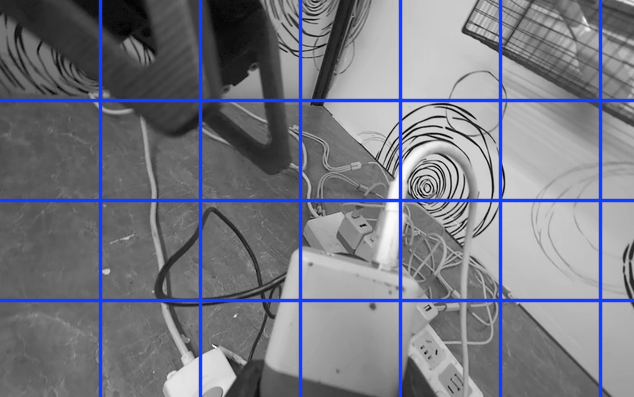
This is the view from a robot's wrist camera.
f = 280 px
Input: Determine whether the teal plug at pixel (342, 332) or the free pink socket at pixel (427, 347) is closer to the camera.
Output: teal plug
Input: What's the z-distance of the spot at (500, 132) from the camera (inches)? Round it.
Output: 21
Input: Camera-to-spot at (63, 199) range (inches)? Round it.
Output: 14
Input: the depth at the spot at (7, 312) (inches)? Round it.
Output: 10
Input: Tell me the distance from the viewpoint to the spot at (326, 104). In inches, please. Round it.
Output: 35
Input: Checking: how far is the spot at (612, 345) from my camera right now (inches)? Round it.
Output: 17
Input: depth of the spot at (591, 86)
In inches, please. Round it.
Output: 14
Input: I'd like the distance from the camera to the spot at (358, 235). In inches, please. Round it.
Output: 15
